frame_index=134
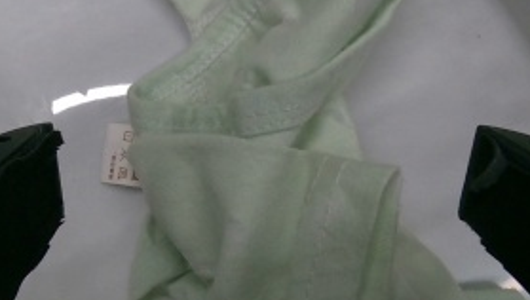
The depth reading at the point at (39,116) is 143mm.
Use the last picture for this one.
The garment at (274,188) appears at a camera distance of 100mm.
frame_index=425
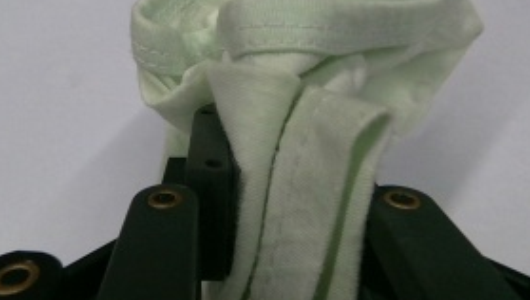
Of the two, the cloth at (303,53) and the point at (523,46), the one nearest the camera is the cloth at (303,53).
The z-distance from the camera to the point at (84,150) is 187mm.
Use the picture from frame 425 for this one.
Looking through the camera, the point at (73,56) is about 211mm away.
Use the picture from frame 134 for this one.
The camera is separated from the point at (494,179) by 84mm.
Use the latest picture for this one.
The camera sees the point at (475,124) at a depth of 183mm.
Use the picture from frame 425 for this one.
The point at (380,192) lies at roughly 81mm from the camera.
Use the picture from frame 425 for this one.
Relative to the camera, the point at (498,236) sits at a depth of 164mm.
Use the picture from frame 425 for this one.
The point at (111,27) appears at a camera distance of 216mm.
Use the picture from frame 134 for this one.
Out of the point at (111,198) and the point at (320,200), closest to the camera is the point at (320,200).
